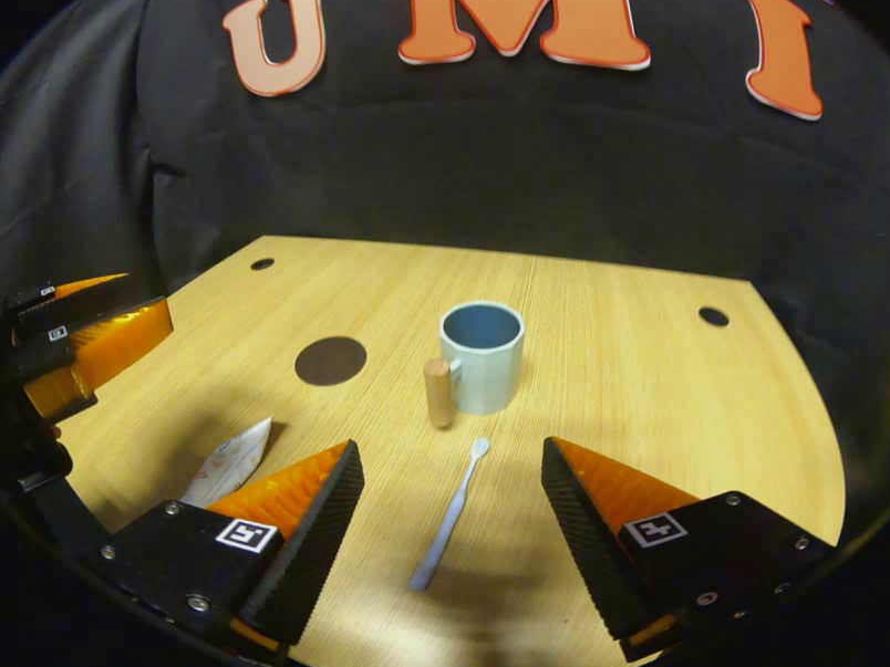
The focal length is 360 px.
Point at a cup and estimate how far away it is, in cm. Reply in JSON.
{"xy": [479, 327], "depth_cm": 35.2}
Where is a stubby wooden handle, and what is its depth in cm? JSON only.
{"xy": [435, 370], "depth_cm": 27.6}
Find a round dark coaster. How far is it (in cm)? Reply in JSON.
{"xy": [332, 358], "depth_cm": 40.9}
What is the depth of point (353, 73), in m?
0.49
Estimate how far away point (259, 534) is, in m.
0.06
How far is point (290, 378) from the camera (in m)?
0.38
